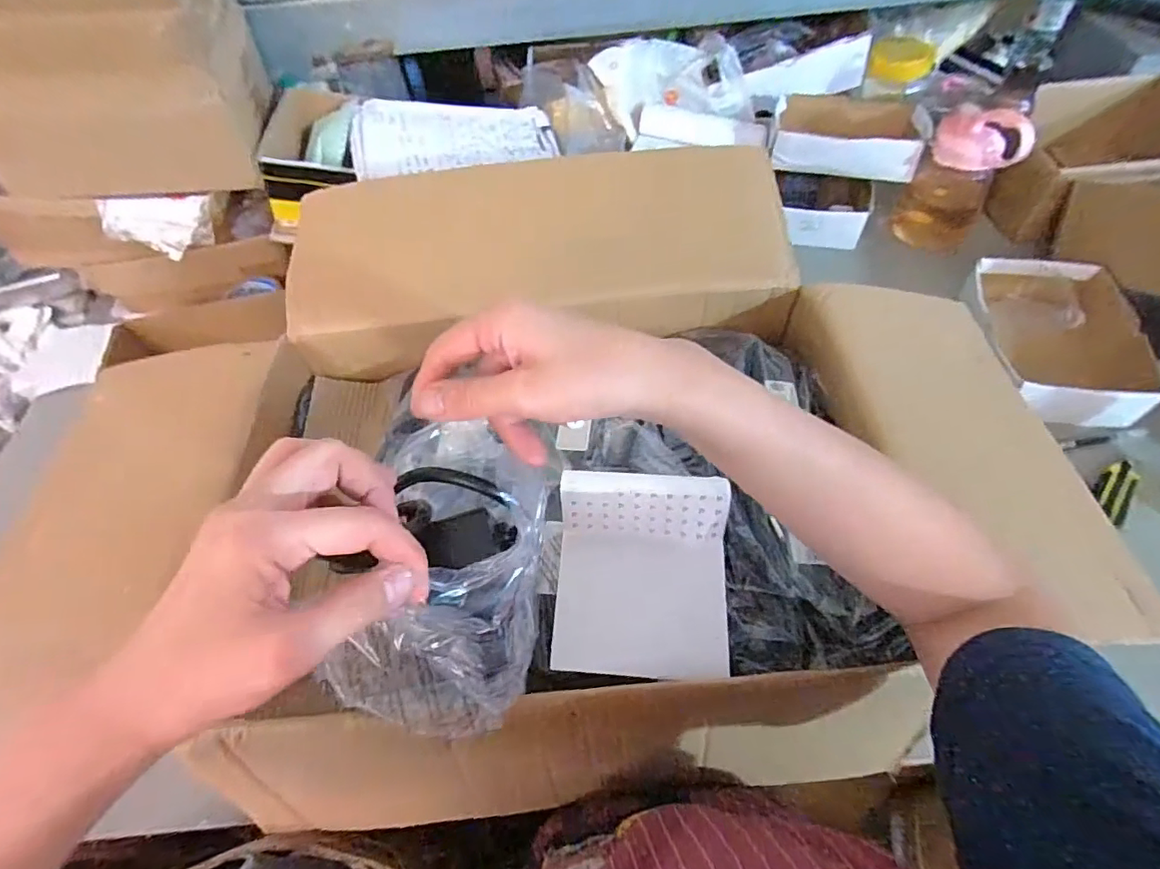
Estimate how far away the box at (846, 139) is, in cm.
93.2
